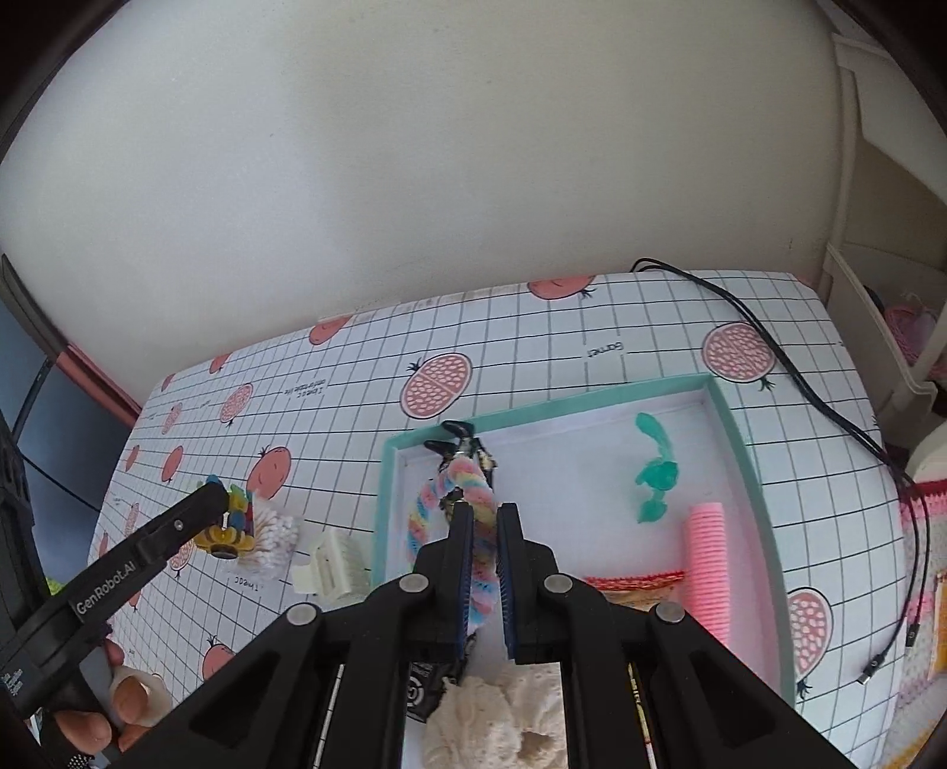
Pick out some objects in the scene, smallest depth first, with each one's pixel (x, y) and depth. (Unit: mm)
pink ribbed cylinder: [708, 589], 143 mm
black packet: [425, 689], 155 mm
yellow blue toy: [231, 538], 160 mm
green plastic toy: [660, 474], 165 mm
white plastic clip: [335, 572], 212 mm
white shallow box: [570, 466], 231 mm

